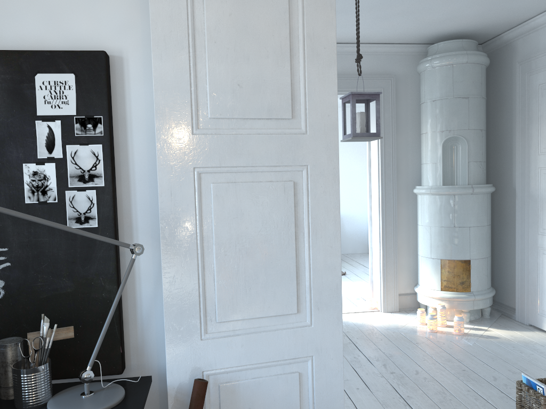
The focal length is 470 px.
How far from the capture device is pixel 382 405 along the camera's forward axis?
2994mm

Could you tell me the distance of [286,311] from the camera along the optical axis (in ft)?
5.73

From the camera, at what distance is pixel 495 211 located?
5.02 m

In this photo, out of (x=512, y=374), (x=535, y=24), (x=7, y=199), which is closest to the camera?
(x=7, y=199)

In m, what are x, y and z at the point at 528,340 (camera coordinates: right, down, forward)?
(2.21, 1.10, 4.09)

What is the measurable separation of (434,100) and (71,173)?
3.84m

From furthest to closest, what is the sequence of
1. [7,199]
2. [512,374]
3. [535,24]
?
[535,24] → [512,374] → [7,199]

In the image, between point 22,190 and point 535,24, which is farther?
point 535,24

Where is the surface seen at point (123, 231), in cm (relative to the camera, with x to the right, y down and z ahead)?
(-56, 7, 176)

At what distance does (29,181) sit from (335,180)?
1.09 metres

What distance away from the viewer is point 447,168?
15.3 ft

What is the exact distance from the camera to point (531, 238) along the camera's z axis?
4384 millimetres

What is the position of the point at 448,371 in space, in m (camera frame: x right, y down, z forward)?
(1.29, 1.17, 3.48)

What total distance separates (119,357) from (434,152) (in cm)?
379

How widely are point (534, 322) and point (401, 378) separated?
1.83m

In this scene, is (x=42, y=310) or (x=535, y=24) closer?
(x=42, y=310)

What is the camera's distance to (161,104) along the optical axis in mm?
1579

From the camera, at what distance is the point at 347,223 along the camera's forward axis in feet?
29.9

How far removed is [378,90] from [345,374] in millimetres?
2904

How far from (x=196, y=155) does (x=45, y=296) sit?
737 mm

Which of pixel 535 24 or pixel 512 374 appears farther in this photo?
pixel 535 24

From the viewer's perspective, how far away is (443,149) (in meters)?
4.62

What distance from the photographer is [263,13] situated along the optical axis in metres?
1.66
